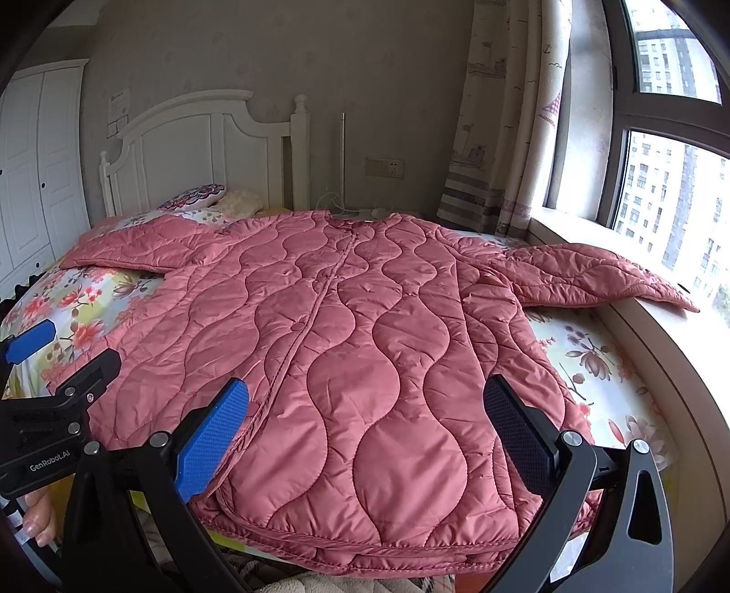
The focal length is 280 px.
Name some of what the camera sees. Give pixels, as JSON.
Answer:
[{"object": "curtain", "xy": [501, 113]}, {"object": "window sill", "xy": [661, 327]}]

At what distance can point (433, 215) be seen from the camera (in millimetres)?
1233

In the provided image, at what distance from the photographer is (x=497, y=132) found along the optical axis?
0.71m

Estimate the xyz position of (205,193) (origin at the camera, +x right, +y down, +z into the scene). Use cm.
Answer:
(-66.6, -44.9, 97.5)

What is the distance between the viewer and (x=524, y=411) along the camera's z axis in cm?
8.0

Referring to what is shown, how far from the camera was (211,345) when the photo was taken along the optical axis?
24.8 cm

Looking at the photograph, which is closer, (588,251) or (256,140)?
(588,251)

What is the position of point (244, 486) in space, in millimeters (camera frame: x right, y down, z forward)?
(-77, 117, 138)

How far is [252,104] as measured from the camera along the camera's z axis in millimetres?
986

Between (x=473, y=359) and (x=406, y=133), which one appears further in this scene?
(x=406, y=133)

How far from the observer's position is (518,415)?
81mm

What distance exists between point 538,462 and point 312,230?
51.4 centimetres

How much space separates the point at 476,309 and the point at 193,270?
1.289 feet

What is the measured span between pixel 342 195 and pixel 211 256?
899 millimetres

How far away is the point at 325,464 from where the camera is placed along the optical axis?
16.4 cm

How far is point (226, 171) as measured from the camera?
1132 millimetres

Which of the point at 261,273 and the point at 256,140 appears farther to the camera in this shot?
the point at 256,140

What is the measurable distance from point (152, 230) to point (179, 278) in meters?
0.24
